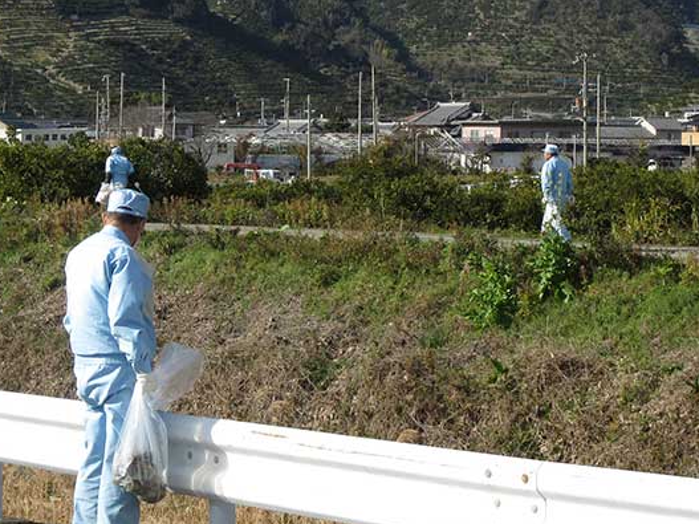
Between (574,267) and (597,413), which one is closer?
(597,413)

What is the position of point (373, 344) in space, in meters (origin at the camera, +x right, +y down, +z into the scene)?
(0.26, 0.91, 15.62)

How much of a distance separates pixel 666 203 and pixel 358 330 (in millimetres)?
7620

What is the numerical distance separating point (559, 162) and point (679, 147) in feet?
207

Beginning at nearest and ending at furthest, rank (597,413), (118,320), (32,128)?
(118,320) < (597,413) < (32,128)

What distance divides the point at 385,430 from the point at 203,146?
180ft

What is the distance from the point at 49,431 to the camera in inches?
301

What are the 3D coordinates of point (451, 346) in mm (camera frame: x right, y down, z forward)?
(1115, 927, 15387)

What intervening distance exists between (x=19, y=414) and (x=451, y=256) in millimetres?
10161

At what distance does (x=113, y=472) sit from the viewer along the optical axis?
6.97m

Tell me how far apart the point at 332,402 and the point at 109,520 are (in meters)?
7.90

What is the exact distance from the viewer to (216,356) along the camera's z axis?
52.8 ft

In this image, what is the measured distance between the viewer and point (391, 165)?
87.2 feet

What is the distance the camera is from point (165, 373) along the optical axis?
6.90 metres

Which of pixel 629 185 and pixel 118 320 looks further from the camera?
pixel 629 185

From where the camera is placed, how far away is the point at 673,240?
1888 centimetres

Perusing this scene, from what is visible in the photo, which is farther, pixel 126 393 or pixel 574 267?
pixel 574 267

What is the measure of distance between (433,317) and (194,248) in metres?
4.65

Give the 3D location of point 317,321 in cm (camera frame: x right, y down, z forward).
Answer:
(-38, 70, 1655)

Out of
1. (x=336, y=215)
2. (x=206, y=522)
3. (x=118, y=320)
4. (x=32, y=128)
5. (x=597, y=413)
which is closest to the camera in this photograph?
(x=118, y=320)

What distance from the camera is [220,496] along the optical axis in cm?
697

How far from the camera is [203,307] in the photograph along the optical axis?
17.8m

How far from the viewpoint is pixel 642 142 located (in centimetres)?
7212
